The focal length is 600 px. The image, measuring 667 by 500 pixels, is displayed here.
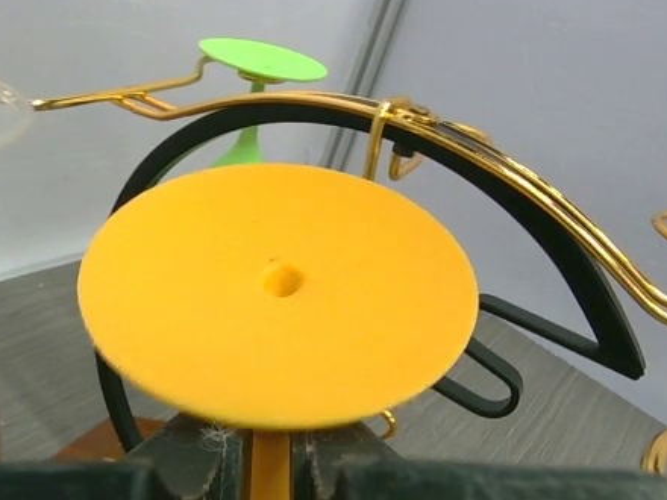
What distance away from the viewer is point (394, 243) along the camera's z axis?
12.4cm

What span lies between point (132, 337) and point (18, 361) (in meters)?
0.39

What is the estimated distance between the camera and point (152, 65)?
0.56 m

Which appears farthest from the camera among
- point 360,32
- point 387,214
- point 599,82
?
point 360,32

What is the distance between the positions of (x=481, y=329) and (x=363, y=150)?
315mm

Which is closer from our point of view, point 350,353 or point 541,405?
point 350,353

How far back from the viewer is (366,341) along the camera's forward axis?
102mm

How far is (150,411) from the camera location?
431mm

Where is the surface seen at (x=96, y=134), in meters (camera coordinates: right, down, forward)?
(-0.219, -0.107, 0.540)

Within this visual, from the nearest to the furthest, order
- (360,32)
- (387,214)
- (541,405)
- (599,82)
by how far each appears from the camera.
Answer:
(387,214), (541,405), (599,82), (360,32)

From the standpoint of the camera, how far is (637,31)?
662 millimetres

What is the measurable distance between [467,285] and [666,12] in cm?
65.8

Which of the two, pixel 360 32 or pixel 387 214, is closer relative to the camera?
pixel 387 214

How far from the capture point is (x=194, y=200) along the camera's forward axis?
0.13 meters

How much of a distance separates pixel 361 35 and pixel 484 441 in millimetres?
532

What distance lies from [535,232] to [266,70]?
181 millimetres

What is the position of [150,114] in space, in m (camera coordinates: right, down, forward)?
(-0.080, -0.059, 0.257)

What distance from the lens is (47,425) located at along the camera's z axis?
0.39 metres

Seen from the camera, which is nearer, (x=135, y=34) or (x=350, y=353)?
(x=350, y=353)

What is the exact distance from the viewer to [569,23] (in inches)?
27.34

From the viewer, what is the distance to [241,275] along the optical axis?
0.11 meters

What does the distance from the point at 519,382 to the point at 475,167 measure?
0.269 ft

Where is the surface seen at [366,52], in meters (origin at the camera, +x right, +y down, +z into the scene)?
(0.041, -0.259, 0.812)
